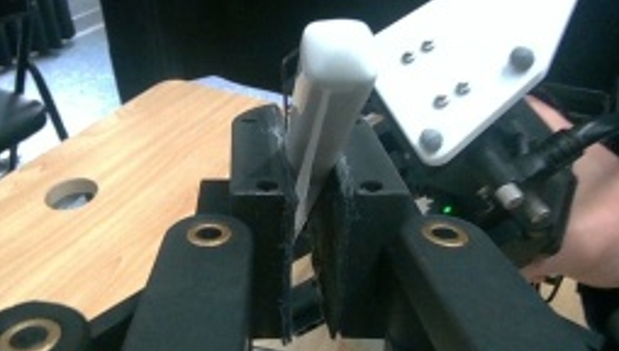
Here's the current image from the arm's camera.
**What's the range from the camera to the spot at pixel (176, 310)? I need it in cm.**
5.9 centimetres

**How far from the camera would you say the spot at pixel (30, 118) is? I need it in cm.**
100.2 centimetres

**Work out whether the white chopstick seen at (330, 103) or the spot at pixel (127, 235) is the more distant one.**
the spot at pixel (127, 235)

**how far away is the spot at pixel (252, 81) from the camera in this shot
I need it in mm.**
1684 millimetres

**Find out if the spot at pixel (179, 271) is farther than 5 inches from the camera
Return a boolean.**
false

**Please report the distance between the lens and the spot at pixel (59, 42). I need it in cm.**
239.2 centimetres

